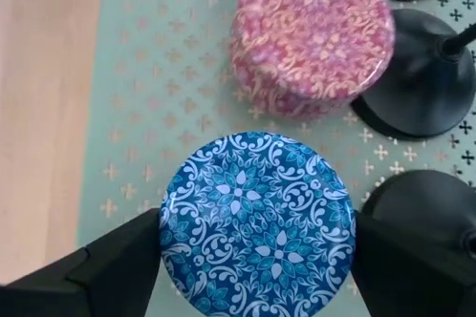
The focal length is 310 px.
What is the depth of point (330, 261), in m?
0.084
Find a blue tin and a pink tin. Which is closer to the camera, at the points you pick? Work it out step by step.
Blue tin: pixel (257, 232), depth: about 8.7 cm
Pink tin: pixel (313, 48), depth: about 11.1 cm
Depths: 8.7 < 11.1
Closer to the camera: blue tin
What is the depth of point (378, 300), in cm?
8.4
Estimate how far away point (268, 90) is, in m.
0.118
